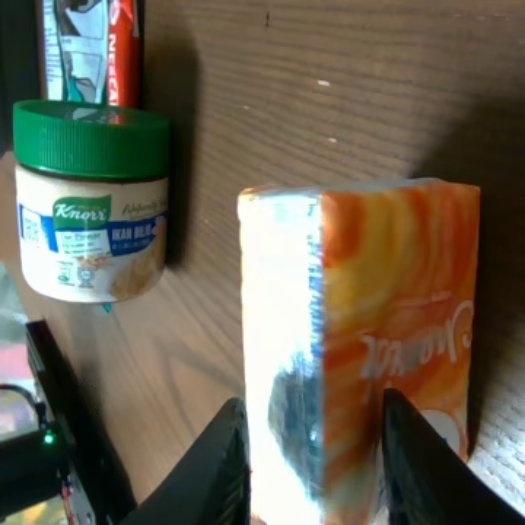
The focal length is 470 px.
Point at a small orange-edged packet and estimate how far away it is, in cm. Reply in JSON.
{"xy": [360, 248], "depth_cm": 8.4}
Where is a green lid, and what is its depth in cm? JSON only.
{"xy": [79, 139], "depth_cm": 18.9}
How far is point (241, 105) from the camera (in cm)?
18.2
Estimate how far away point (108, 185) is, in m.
0.198
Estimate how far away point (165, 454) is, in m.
0.299
